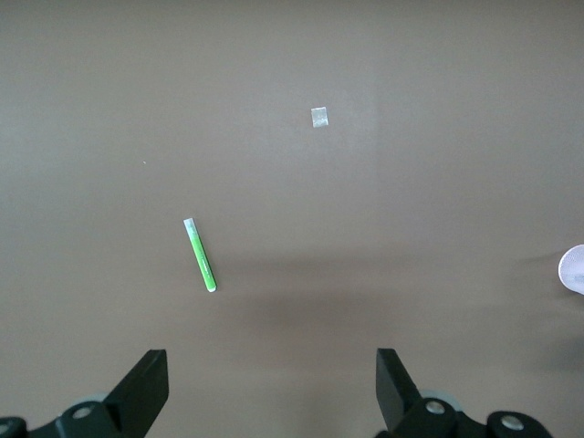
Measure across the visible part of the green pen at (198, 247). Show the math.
Real span ~ 13.2 cm
Opposite edges: (188, 218), (213, 291)
Span in the image = sqrt((213 - 188)**2 + (291 - 218)**2) = 77 px
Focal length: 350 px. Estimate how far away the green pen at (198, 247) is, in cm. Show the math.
Depth = focal length * real span / span in the image = 350 * 13.2 / 77 = 60.0 cm
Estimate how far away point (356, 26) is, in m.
0.54
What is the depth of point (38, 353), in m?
0.65
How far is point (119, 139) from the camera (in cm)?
58.2
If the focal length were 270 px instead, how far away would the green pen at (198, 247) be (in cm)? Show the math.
Depth = focal length * real span / span in the image = 270 * 13.2 / 77 = 46.3 cm
